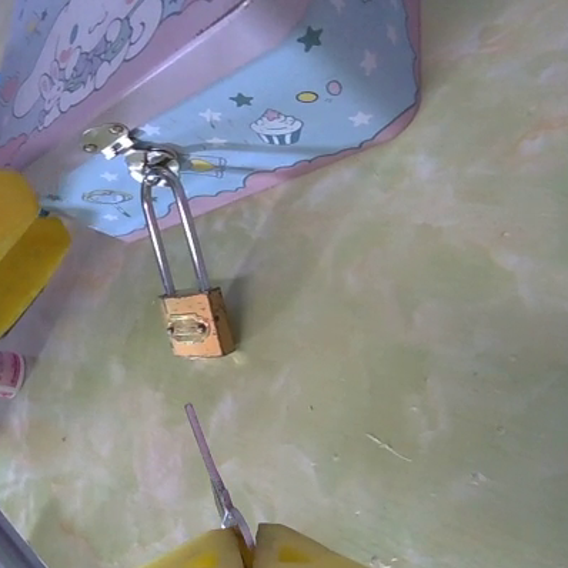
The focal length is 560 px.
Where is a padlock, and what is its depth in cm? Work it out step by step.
Location: (199, 331)
Edge pixels: (155, 155), (205, 357)
Apparent size = sqrt((205 - 155)^2 + (357 - 155)^2) = 208 px
Physical size: about 7.6 cm
Depth = focal length * physical size / apparent size = 560 * 7.6 / 208 = 20.5 cm
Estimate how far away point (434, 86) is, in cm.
17.6
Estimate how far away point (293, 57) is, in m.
0.148
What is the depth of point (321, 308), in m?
0.191
